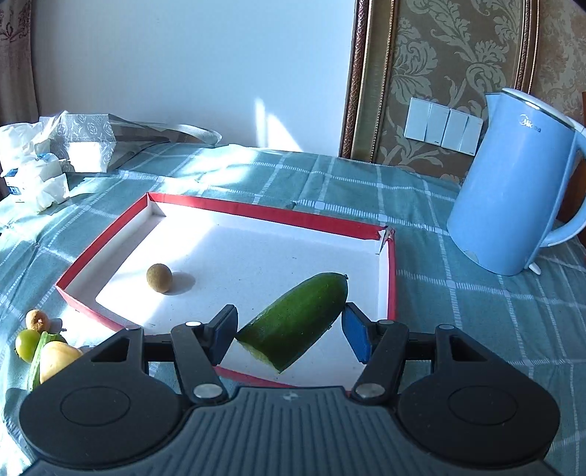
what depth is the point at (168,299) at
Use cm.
Approximately 24.2 centimeters.

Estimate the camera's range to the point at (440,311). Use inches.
Approximately 9.9 inches.

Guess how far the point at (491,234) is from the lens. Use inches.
Approximately 11.3 inches.

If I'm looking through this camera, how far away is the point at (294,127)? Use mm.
Approximately 648 millimeters.

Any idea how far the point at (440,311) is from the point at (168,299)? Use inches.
Approximately 10.8 inches.

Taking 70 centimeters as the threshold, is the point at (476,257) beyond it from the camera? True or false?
False.

